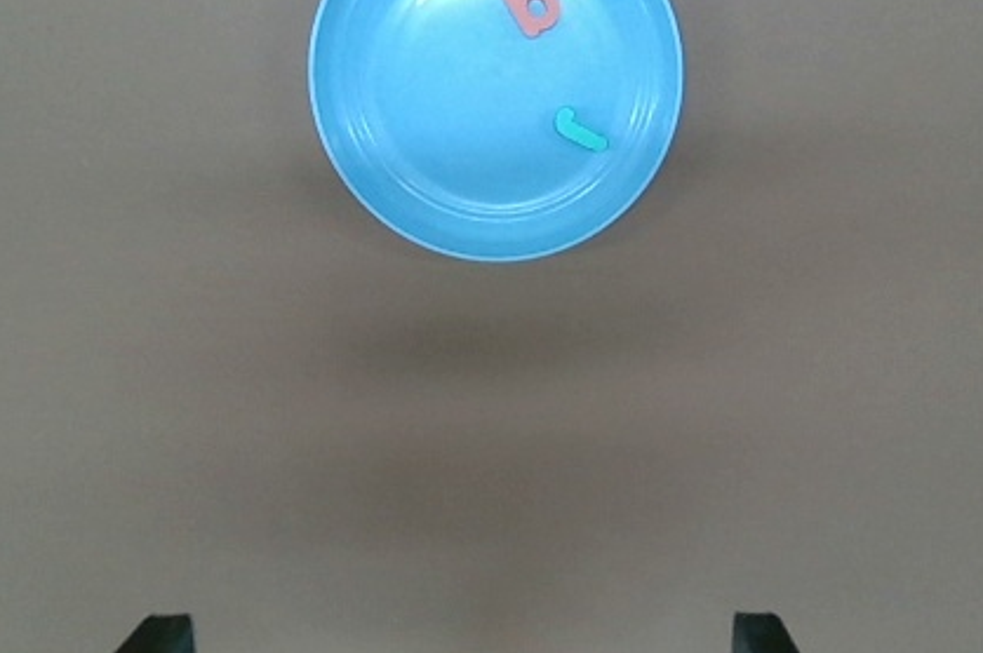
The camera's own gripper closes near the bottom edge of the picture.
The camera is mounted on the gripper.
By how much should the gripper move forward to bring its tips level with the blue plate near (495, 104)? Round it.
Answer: 35 cm.
